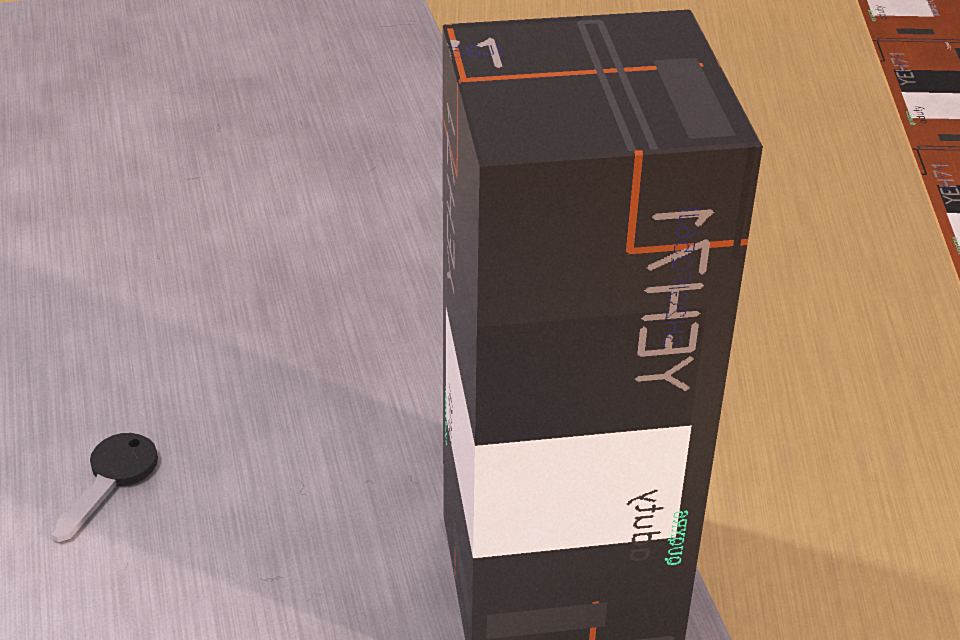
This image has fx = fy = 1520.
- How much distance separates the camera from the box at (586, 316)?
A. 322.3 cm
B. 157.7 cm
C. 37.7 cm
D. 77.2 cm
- C. 37.7 cm
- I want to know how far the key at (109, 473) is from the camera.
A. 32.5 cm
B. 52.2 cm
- B. 52.2 cm
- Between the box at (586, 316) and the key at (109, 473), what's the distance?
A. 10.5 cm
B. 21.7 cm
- B. 21.7 cm
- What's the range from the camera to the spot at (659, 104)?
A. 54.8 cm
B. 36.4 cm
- B. 36.4 cm
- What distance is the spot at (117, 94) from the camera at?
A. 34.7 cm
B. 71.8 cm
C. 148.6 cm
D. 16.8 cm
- B. 71.8 cm
